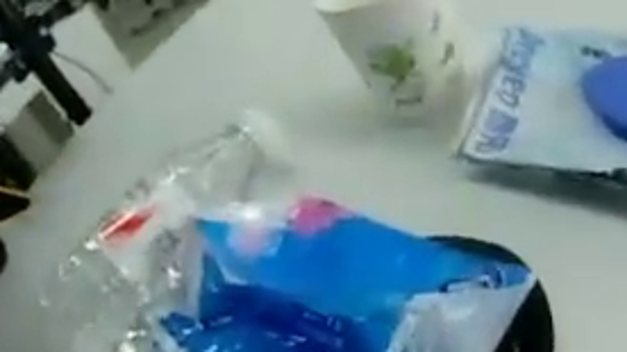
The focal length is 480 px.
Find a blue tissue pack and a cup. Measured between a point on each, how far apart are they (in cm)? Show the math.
Blue tissue pack: at (523, 119), depth: about 22.2 cm
Cup: at (387, 10), depth: about 21.5 cm
Difference across the image: about 8.3 cm
Depth difference = 22.2 - 21.5 = 0.7 cm
Straight-line distance = sqrt(difference across the image^2 + depth difference^2) = sqrt(8.3^2 + 0.7^2) = 8.3 cm
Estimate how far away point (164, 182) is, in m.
0.22
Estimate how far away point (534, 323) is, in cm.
15.7
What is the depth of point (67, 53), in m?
1.59
